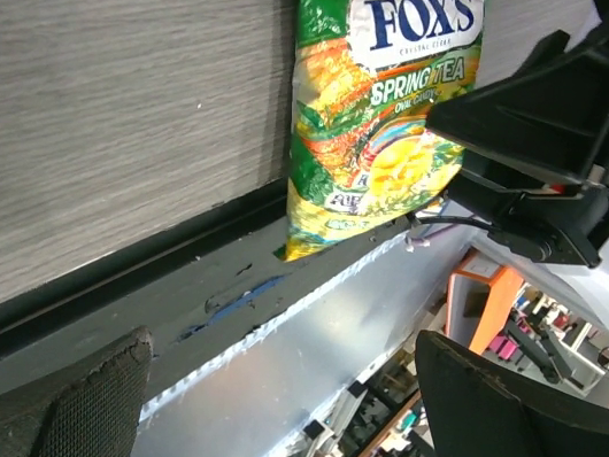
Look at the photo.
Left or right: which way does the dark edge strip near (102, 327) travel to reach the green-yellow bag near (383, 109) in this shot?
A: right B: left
A
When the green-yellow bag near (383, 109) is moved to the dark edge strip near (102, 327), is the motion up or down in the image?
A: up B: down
B
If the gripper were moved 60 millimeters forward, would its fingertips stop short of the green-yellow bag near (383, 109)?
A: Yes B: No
A
